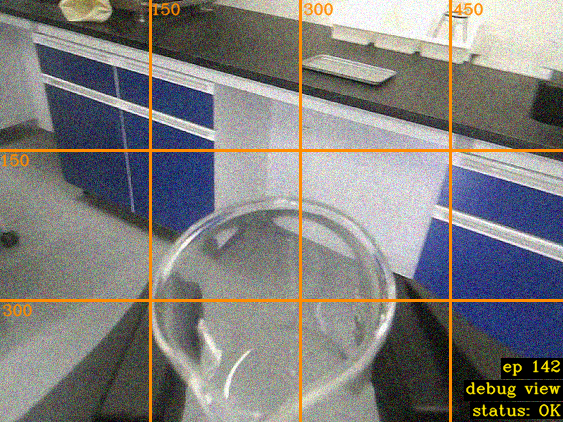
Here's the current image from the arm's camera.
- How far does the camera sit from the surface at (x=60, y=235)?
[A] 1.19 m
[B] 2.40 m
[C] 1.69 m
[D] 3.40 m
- [C] 1.69 m
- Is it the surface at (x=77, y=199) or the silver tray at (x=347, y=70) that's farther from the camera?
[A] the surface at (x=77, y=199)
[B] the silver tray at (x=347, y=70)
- [A] the surface at (x=77, y=199)
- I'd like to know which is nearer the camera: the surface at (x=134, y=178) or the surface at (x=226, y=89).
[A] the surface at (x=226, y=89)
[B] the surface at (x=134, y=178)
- [A] the surface at (x=226, y=89)
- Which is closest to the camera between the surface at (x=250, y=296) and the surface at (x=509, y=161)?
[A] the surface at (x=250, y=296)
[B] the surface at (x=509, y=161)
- [A] the surface at (x=250, y=296)
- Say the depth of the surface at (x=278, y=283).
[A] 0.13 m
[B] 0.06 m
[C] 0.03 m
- [A] 0.13 m
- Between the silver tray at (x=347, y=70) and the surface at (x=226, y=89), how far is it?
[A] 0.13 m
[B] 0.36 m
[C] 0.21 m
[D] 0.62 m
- [B] 0.36 m
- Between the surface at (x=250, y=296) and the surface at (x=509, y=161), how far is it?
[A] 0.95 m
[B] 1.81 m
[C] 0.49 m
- [A] 0.95 m
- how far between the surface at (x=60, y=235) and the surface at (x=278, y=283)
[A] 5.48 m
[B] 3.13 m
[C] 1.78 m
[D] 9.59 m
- [C] 1.78 m
